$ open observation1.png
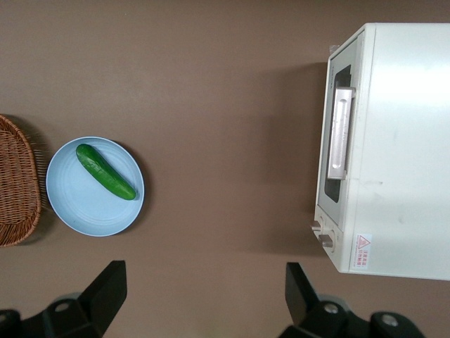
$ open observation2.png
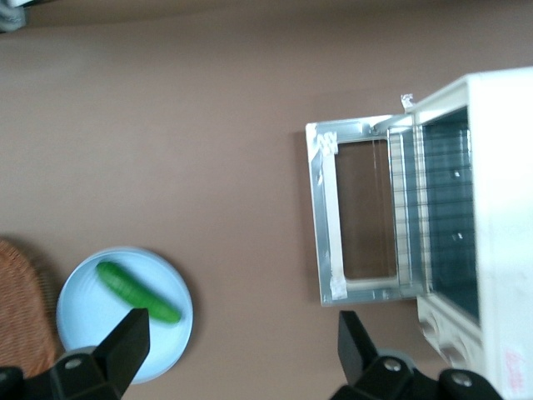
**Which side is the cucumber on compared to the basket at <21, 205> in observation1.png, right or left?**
right

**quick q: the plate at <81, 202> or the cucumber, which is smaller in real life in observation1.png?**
the cucumber

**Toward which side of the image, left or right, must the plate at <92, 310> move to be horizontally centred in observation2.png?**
right

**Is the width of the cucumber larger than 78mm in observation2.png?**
no

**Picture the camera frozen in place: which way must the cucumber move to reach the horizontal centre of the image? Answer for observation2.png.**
right

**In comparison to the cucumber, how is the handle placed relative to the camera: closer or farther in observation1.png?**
closer

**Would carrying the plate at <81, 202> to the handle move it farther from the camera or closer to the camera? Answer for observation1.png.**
closer

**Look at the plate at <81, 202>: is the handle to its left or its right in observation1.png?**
right

